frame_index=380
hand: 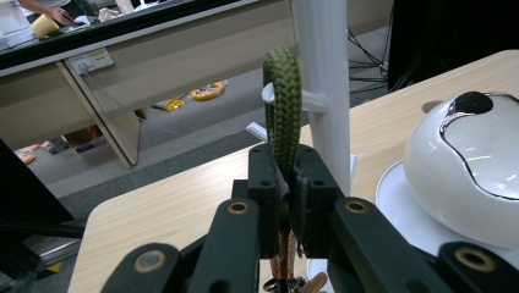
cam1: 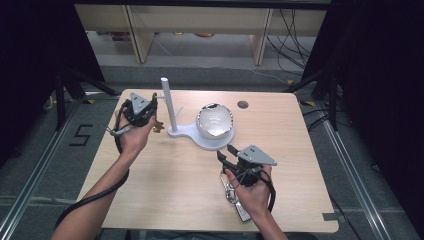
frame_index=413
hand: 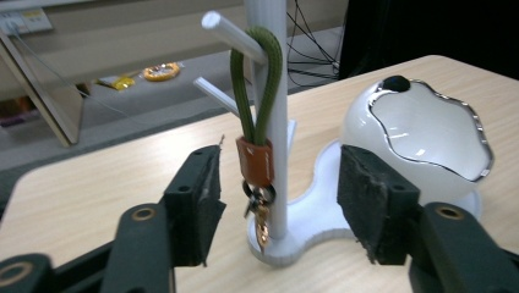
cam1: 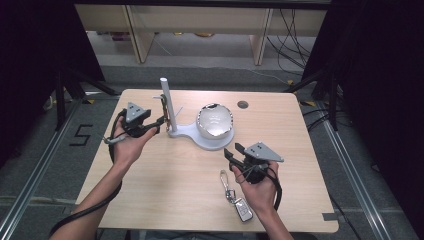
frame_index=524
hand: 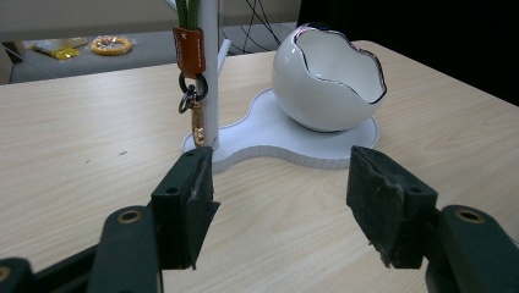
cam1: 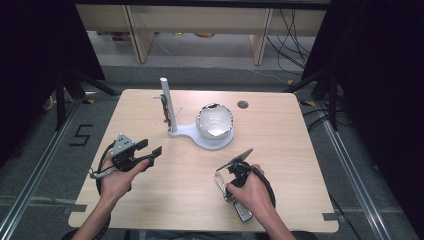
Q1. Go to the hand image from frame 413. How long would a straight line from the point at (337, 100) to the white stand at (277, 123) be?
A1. about 33.0cm

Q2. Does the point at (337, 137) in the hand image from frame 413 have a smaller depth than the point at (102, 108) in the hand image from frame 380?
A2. yes

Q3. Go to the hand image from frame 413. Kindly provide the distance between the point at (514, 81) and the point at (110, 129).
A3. about 172.5cm

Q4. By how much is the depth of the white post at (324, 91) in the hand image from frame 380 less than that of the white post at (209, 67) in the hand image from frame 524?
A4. 10.0cm

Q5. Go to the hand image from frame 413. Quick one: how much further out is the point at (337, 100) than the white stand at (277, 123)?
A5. about 29.9cm

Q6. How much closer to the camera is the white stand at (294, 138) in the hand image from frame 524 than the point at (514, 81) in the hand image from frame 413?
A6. 15.8cm

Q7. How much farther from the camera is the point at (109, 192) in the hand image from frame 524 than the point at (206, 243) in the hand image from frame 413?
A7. 15.8cm

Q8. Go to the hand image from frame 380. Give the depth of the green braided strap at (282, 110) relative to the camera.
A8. about 8.1cm

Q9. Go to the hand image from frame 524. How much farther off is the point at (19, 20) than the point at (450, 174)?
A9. about 86.3cm

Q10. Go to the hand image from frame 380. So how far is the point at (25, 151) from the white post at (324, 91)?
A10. about 257.3cm

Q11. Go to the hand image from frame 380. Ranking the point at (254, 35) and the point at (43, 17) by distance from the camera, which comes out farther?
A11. the point at (254, 35)

